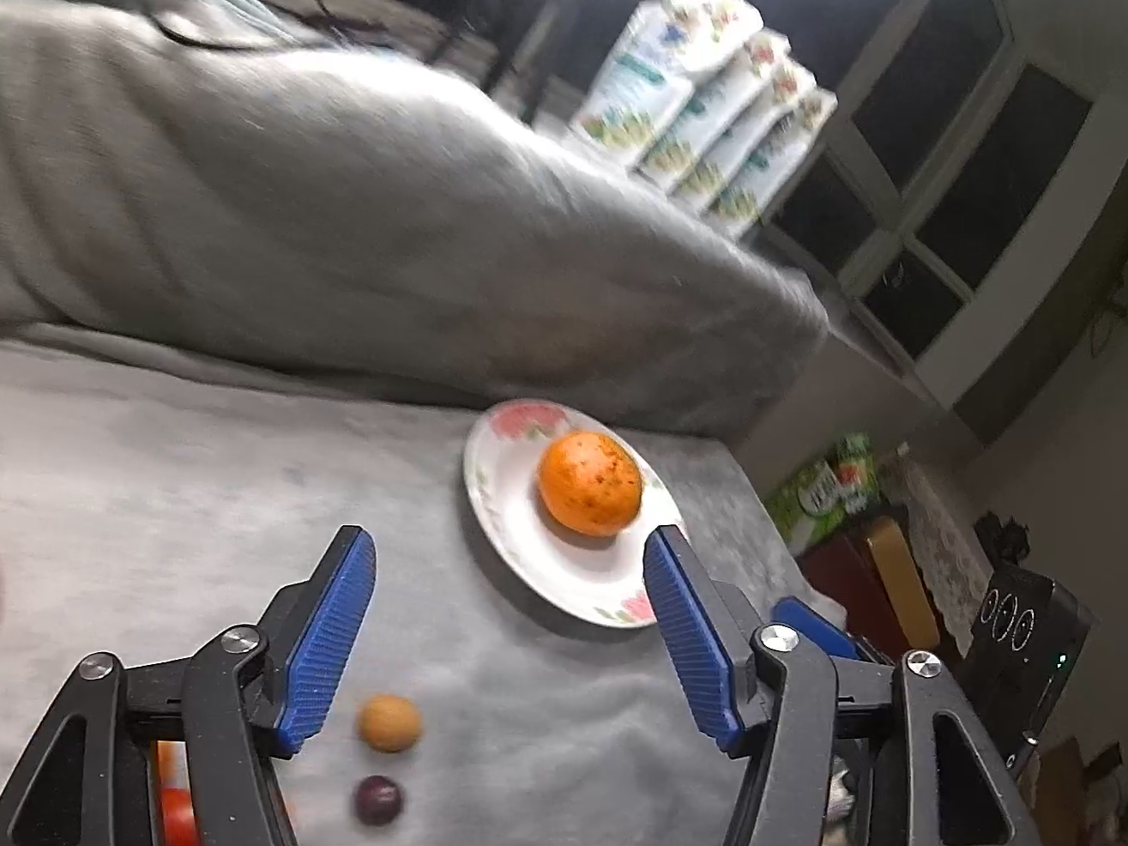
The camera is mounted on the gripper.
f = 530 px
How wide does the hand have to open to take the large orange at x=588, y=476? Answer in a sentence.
The large orange at x=588, y=476 measures 69 millimeters across.
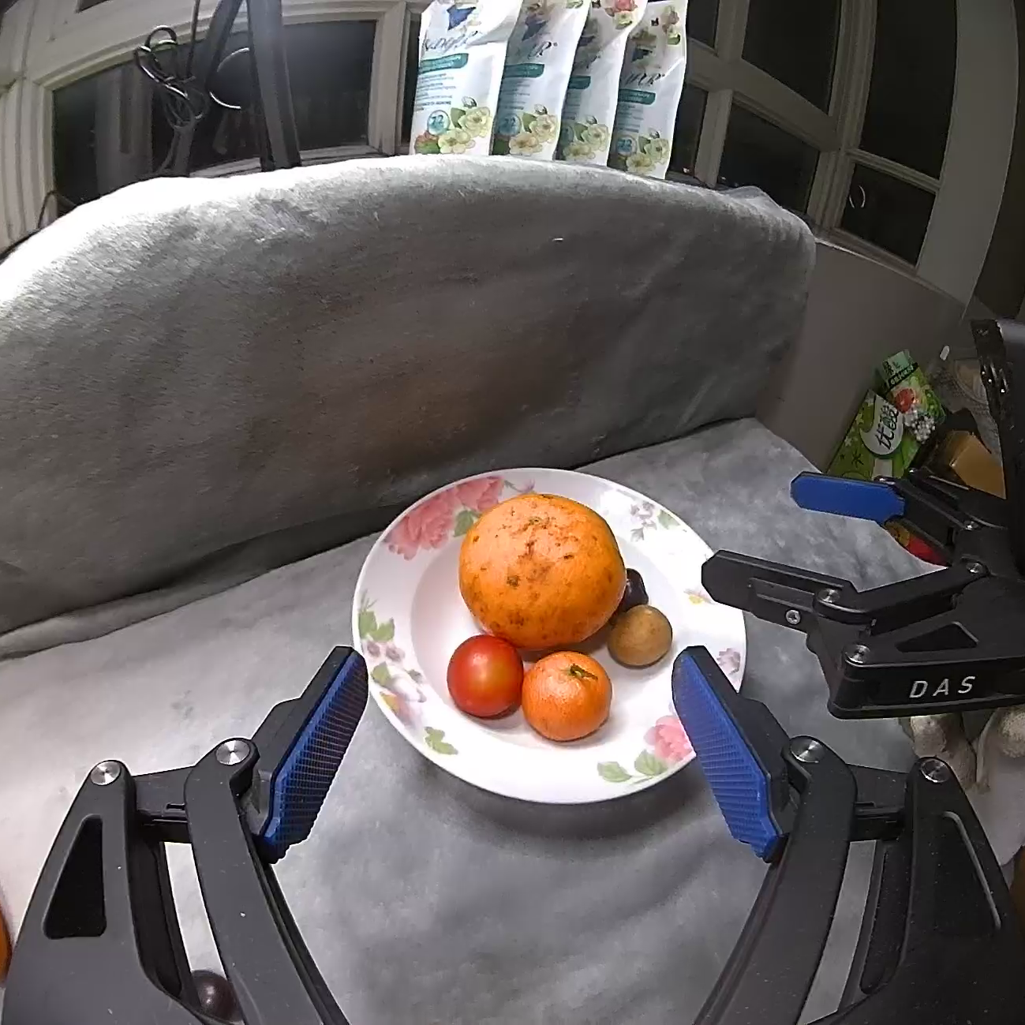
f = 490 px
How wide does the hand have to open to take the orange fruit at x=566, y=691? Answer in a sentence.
The orange fruit at x=566, y=691 measures 35 millimeters across.
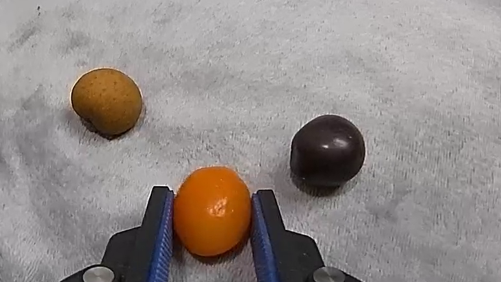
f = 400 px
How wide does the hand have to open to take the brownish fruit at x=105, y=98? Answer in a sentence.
The brownish fruit at x=105, y=98 measures 27 millimeters across.
